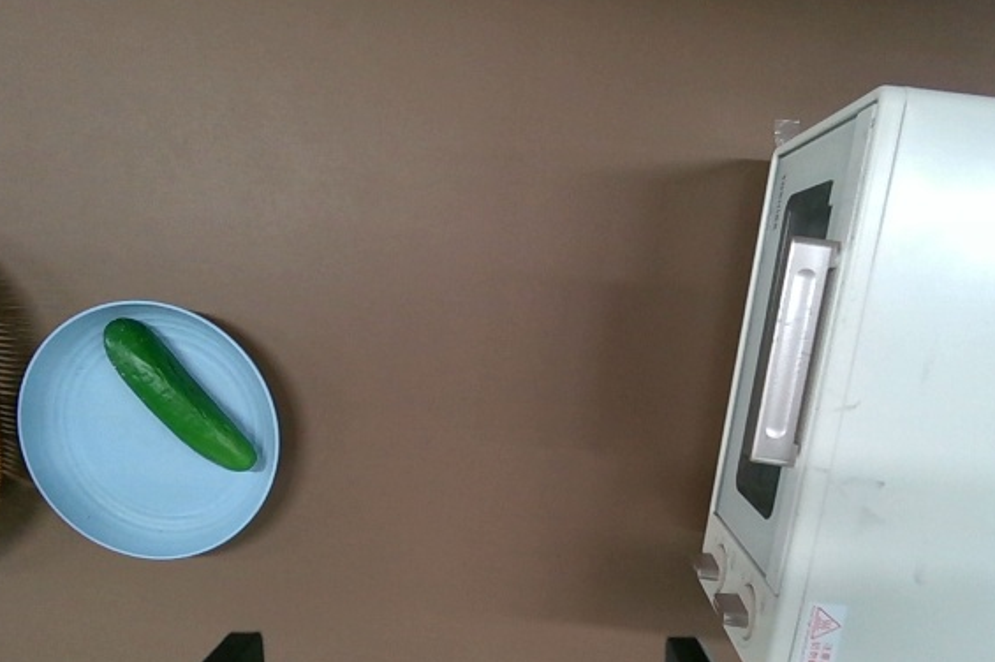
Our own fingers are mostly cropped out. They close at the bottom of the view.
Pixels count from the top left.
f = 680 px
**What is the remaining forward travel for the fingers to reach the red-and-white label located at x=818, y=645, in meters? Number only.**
0.239

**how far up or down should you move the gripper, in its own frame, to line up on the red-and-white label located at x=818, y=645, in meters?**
0.123 down

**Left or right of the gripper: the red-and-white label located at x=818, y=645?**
right

